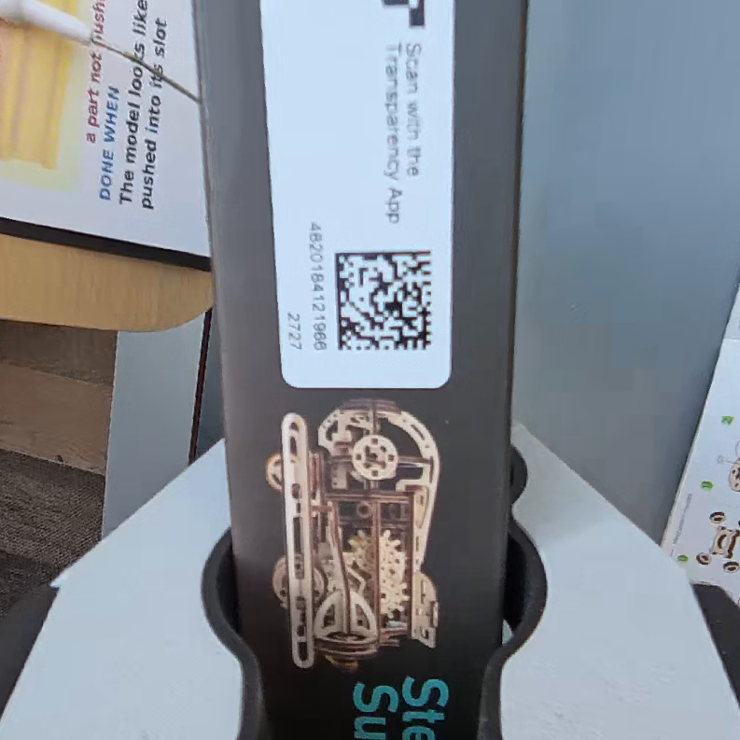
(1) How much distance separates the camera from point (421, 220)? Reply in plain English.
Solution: That's 8.6 cm.
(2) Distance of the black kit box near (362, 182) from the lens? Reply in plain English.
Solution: I'd estimate 8.7 cm.
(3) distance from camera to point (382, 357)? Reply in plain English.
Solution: Maybe 8.9 cm.
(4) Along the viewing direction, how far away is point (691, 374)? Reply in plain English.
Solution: Approximately 36.9 cm.
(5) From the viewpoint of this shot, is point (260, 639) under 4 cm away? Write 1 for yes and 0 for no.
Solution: 0
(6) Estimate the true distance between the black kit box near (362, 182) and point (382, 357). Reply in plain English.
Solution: It's about 1.9 cm.
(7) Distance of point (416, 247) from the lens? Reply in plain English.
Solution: Maybe 8.7 cm.
